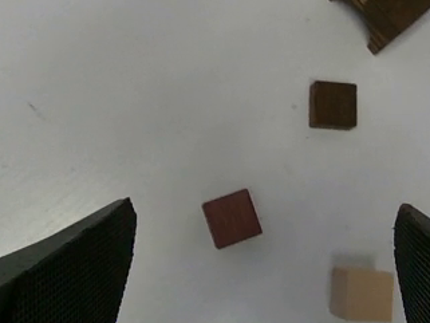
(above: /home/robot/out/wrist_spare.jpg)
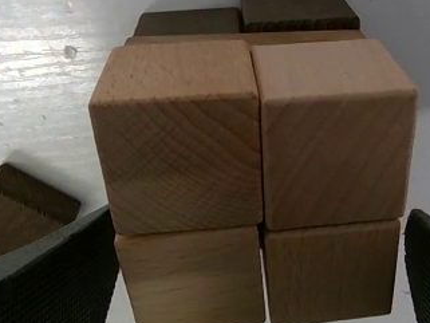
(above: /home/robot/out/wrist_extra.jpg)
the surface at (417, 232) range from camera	13 centimeters
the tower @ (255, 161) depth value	10 centimeters
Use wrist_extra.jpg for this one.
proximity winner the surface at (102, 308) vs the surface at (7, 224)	the surface at (102, 308)
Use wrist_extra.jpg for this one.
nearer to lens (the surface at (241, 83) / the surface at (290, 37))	the surface at (241, 83)
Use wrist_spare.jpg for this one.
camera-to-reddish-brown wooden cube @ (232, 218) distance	32 centimeters
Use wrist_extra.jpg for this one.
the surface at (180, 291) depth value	12 centimeters
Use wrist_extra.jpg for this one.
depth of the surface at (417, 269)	13 centimeters
